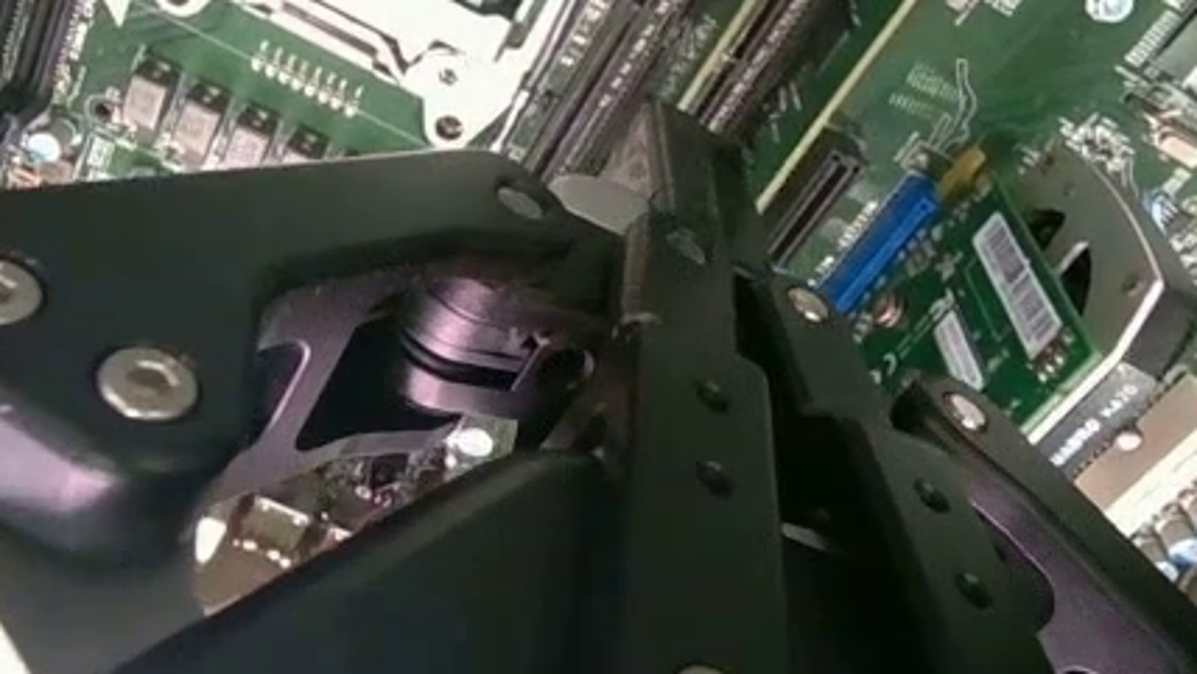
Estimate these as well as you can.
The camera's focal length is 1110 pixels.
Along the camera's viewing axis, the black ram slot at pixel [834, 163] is 21.3 centimeters out.
